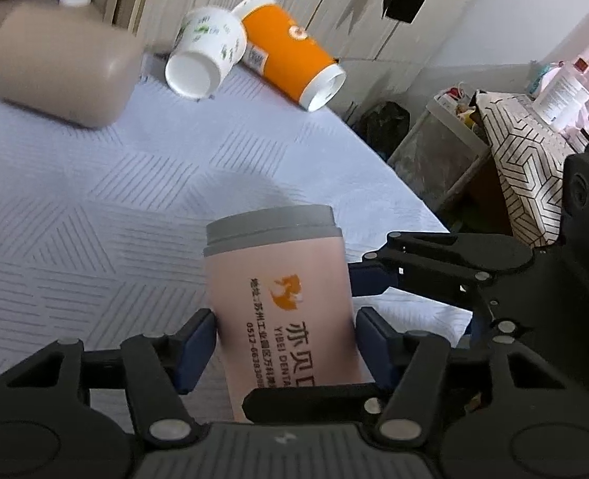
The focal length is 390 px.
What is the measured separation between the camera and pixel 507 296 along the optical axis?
15.8 cm

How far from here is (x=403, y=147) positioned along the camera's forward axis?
43.92 inches

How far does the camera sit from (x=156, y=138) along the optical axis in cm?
28.8

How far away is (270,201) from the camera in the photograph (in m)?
0.30

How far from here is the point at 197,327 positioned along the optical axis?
12.7cm

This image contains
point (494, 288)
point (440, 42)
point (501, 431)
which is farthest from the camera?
point (440, 42)

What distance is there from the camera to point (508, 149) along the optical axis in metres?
0.63

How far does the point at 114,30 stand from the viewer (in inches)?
8.93

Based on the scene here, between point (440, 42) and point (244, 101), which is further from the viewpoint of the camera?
point (440, 42)

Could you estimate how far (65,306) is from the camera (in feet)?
0.59

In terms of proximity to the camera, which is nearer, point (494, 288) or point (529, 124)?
point (494, 288)

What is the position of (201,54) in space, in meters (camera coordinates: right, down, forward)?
(-0.079, -0.159, 0.305)

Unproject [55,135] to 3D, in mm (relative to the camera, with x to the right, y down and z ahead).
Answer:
(-175, -75, 242)

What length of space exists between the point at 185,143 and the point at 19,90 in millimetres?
141

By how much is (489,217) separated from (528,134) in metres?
0.33

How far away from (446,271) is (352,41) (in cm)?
90.8

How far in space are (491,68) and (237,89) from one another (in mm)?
1154

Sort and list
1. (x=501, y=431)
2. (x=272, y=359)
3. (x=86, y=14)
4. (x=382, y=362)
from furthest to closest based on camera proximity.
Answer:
1. (x=86, y=14)
2. (x=272, y=359)
3. (x=382, y=362)
4. (x=501, y=431)

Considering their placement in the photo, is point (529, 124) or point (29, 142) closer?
point (29, 142)

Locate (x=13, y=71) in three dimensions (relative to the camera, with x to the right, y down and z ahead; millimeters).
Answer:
(-193, -114, 200)

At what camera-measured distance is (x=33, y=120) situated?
0.24m

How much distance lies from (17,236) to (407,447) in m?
0.23

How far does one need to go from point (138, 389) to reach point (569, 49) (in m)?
1.42
